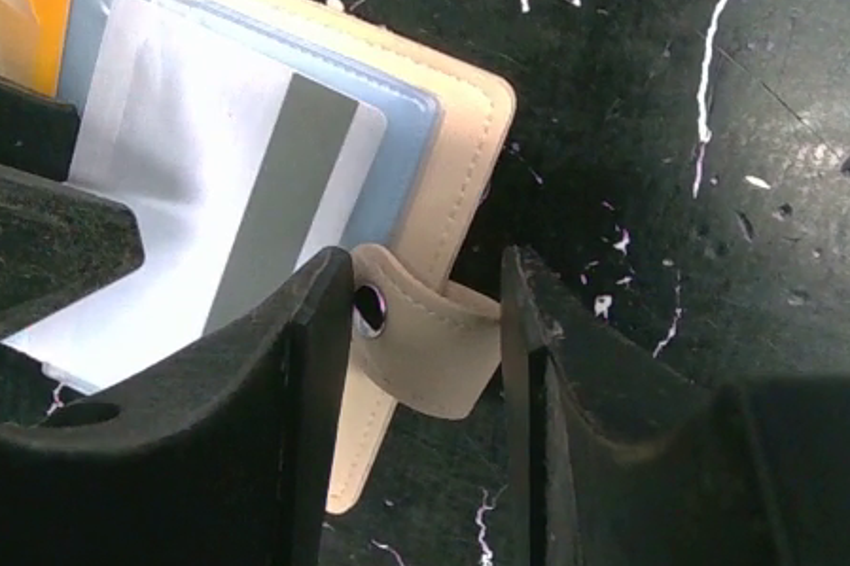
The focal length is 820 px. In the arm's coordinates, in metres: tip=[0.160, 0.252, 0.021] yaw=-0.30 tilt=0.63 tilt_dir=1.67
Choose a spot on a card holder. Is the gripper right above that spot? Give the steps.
Card holder: at (426, 364)
Going straight down, the gripper lands at: (431, 254)
Error right in the image ~ 0.000 m
Error up in the image ~ -0.022 m
Image right, in the arm's axes = (cos(yaw), sin(yaw)) = (cos(-0.30), sin(-0.30)) = (0.955, -0.296)
Image up, in the arm's axes = (-sin(yaw), cos(yaw)) = (0.296, 0.955)
Move = error right * image right + error up * image up = 0.000 * (0.955, -0.296) + (-0.022) * (0.296, 0.955) = (-0.007, -0.021) m
Goal = tip + move = (0.160, 0.252) + (-0.007, -0.021) = (0.153, 0.231) m
Length of the move = sqrt((-0.007)**2 + (-0.021)**2) = 0.022 m
Lined up (within 0.02 m)? 0.022 >= 0.02, so no
